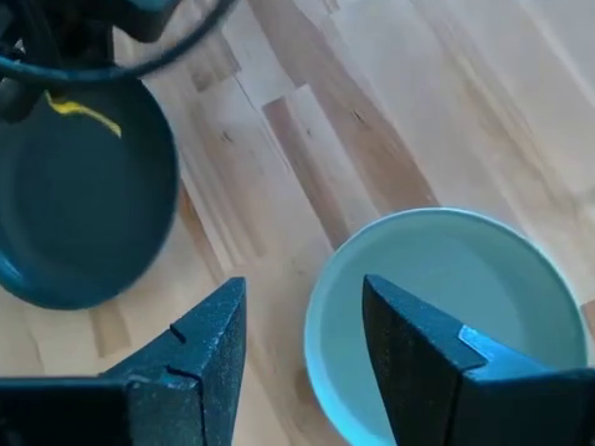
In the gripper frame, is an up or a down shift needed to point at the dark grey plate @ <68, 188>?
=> down
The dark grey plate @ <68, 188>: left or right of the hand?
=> left
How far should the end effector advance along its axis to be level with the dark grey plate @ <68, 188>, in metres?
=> 0.244 m
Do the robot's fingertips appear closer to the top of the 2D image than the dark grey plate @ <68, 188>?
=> no
